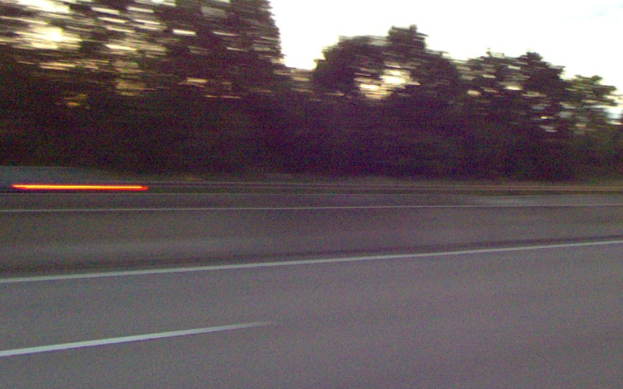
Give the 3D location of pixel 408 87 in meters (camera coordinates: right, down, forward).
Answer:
(7.38, -7.78, 42.82)

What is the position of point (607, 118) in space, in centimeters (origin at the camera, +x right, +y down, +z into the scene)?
(2618, -647, 4832)

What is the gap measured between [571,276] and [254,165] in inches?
1237

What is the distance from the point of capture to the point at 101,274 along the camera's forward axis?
8.56 meters

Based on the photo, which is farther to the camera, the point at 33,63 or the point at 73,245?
the point at 33,63

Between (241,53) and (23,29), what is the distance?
38.0 ft

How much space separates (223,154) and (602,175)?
124ft

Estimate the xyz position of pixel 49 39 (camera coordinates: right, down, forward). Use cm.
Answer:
(-1656, -953, 3913)

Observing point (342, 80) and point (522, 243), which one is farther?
point (342, 80)

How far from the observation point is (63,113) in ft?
118

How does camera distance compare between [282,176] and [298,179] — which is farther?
[282,176]

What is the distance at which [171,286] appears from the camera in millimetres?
7735

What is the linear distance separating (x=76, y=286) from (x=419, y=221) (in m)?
6.56

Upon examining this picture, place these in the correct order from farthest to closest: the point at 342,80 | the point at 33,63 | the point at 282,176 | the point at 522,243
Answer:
the point at 342,80, the point at 282,176, the point at 33,63, the point at 522,243

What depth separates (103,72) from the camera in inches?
1358

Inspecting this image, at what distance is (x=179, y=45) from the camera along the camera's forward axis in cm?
3407

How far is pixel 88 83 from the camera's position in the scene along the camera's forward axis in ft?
111

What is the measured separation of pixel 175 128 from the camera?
36555 mm

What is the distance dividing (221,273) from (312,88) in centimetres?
3492

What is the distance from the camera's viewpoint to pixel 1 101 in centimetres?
3367

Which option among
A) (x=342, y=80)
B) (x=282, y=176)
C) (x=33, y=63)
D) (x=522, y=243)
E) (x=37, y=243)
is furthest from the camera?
(x=342, y=80)

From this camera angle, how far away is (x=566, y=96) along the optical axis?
151 feet

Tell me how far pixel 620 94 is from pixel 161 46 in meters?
38.8
